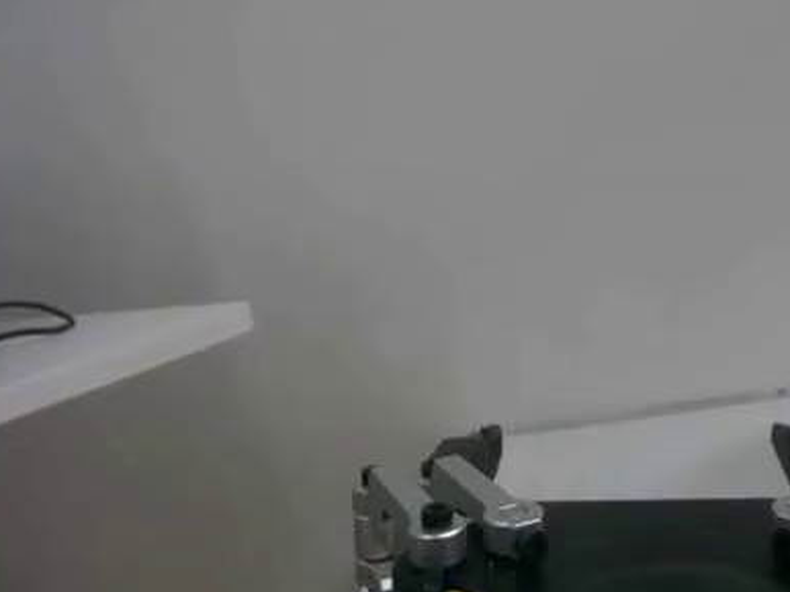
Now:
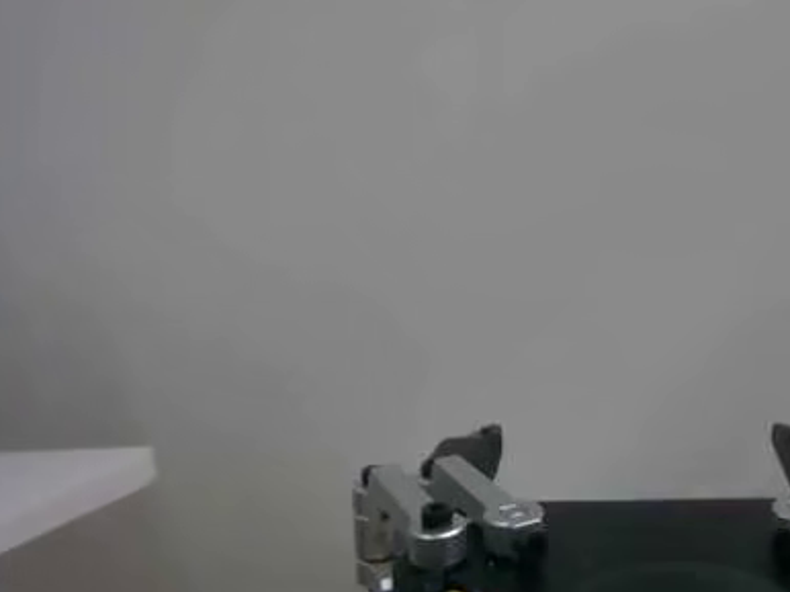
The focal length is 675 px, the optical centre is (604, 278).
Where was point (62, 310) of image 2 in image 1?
[150, 196]
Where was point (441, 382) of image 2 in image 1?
[505, 268]
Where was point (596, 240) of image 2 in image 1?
[659, 128]
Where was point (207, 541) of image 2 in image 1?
[289, 416]
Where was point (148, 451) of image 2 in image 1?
[246, 306]
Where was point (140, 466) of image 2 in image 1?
[238, 317]
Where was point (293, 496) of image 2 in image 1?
[366, 376]
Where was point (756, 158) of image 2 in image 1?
out of view
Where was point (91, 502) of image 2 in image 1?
[197, 344]
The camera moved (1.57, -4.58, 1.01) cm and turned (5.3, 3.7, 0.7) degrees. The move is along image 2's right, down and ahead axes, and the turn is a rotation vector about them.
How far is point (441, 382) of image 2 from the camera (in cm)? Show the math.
Same point in image 1: (505, 268)
Lens distortion: small
With the camera's turn undone = (505, 268) rotated by (-5.3, -3.7, -0.7) degrees = (460, 332)
Parallax in y = 332 - 382 = -50 px
Pixels from centre = 332 - 278 = 54 px
Depth = (focal length · move down - pixels from centre · move ahead) / parallax = (675 · (-4.58) - 54 · 1.01) / (-50) = (-3091.5 - 54.54) / (-50) = -3146.04 / (-50) = 62.9 cm
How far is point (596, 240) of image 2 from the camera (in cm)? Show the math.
Same point in image 1: (659, 128)
Lens distortion: small
With the camera's turn undone = (659, 128) rotated by (-5.3, -3.7, -0.7) degrees = (613, 192)
Parallax in y = 192 - 240 = -48 px
Pixels from centre = 192 - 278 = -86 px
Depth = (focal length · move down - pixels from centre · move ahead) / parallax = (675 · (-4.58) - (-86) · 1.01) / (-48) = (-3091.5 - (-86.86)) / (-48) = -3004.64 / (-48) = 62.6 cm
